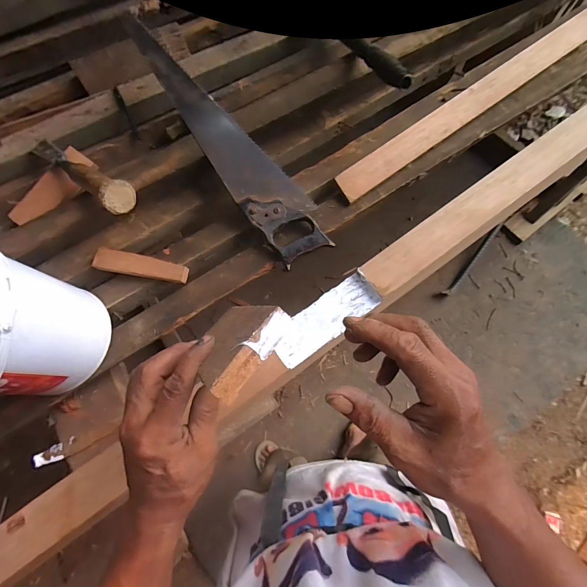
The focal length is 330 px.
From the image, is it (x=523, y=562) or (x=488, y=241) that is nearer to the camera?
(x=523, y=562)

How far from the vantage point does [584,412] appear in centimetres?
116.5

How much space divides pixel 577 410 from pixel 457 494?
140.0 cm

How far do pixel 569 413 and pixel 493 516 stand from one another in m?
1.355

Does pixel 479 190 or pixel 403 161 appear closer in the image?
pixel 479 190

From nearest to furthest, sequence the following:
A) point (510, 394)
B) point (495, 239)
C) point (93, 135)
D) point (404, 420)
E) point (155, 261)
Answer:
1. point (404, 420)
2. point (155, 261)
3. point (93, 135)
4. point (510, 394)
5. point (495, 239)

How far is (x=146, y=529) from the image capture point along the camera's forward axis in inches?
10.61

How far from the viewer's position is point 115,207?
19.04 inches

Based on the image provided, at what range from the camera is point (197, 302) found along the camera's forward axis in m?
0.557

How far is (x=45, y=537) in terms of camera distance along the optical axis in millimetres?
383

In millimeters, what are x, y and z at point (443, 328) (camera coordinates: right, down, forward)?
(622, 146, 1322)

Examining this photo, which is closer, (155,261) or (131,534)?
(131,534)

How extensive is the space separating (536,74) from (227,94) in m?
0.578

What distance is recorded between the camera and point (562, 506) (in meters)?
1.063

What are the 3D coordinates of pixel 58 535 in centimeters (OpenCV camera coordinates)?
(-26.4, 27.4, 38.2)

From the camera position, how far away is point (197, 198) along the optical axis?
1.993 feet

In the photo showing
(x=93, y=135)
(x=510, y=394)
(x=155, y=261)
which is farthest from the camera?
(x=510, y=394)

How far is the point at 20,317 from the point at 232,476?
0.990 m

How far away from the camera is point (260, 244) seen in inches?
22.63

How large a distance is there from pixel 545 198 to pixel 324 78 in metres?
1.198

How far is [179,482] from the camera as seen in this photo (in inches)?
10.48

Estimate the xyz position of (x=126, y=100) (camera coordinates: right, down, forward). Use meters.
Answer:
(-0.294, -0.343, 0.622)

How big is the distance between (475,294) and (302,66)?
1098 mm
